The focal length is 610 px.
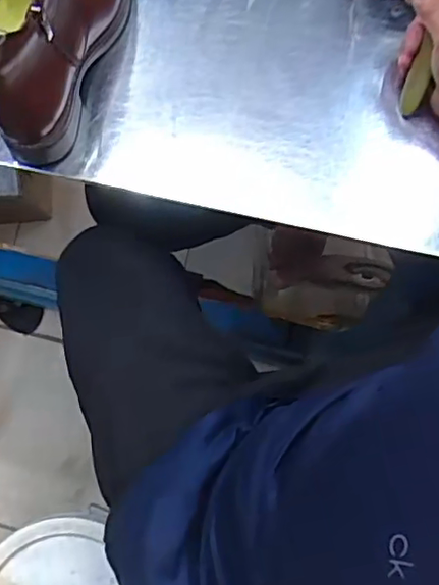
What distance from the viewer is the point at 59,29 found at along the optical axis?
562 millimetres

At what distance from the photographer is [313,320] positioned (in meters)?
0.622

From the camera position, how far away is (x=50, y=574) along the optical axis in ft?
2.908

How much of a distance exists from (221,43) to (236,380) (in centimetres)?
37.5

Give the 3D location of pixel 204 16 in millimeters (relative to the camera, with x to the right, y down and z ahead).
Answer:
(-18, -312, 704)

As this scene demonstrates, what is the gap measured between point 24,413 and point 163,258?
2.577 ft

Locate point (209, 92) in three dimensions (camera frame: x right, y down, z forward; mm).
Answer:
(-11, -217, 671)

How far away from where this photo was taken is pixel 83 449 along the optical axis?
1.307 metres

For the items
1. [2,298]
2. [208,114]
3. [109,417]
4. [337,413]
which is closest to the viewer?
[337,413]

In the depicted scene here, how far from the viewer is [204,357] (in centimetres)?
62.2

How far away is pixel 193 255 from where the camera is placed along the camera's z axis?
0.660 meters

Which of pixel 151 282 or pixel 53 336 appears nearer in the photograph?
pixel 151 282

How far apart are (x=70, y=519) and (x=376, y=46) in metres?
0.765

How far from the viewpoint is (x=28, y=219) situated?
1.556m

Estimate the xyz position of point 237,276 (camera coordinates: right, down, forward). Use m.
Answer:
(0.019, -0.017, 0.656)

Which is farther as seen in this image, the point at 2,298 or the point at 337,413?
the point at 2,298

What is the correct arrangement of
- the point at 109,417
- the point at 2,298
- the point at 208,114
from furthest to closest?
the point at 2,298, the point at 208,114, the point at 109,417

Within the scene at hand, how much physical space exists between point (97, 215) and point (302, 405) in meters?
0.367

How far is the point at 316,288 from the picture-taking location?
618mm

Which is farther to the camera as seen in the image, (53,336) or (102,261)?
(53,336)

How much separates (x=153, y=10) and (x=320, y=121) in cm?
23.5

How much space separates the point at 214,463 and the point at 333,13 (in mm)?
513

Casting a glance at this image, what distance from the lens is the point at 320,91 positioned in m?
0.680
